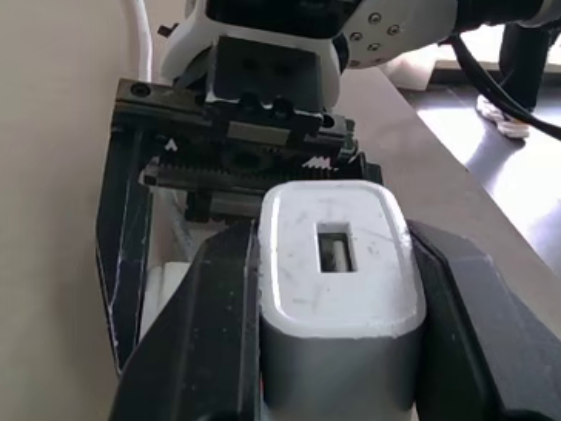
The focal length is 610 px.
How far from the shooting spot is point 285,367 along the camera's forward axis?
3.16 inches

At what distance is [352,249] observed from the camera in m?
0.090

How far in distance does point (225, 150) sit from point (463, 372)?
0.148 meters

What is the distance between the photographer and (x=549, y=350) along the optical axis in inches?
2.66

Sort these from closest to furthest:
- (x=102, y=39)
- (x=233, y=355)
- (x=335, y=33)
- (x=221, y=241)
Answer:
(x=233, y=355)
(x=221, y=241)
(x=335, y=33)
(x=102, y=39)

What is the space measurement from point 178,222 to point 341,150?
68mm

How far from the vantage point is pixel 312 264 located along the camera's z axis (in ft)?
0.288

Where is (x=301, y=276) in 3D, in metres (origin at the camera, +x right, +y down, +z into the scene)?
(0.003, 0.009, 0.086)

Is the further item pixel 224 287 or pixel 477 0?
pixel 477 0

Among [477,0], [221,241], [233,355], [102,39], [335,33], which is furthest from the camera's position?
[102,39]

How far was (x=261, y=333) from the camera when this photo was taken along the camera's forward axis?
8.1 centimetres

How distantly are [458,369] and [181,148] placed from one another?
153mm

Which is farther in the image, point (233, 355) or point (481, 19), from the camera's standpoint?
point (481, 19)

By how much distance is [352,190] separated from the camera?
10.3 cm

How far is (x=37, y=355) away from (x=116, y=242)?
0.056 meters

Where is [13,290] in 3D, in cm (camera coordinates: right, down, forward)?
(-9.2, 2.8, 20.7)

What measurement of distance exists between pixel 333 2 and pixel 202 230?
0.101 m

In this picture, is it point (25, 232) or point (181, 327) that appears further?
point (25, 232)

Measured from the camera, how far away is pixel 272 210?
3.86 inches

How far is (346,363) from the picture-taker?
0.079 meters

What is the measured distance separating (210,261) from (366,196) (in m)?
0.031

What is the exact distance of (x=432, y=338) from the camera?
0.078 metres

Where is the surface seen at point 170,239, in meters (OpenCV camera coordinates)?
(-0.041, 0.011, 0.228)
